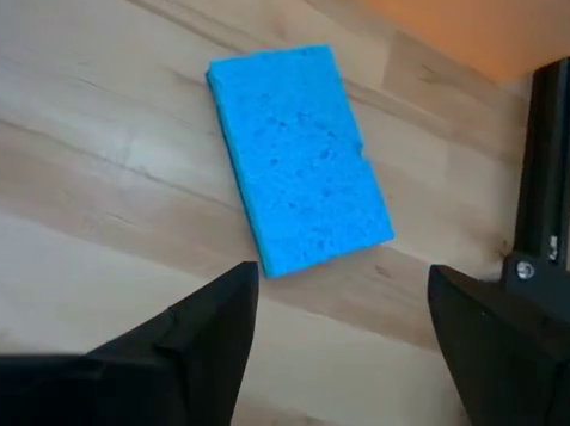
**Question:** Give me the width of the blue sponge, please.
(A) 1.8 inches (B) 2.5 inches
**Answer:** B

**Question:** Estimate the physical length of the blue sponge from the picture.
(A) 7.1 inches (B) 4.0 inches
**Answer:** B

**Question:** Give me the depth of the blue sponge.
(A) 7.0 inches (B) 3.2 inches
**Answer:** A

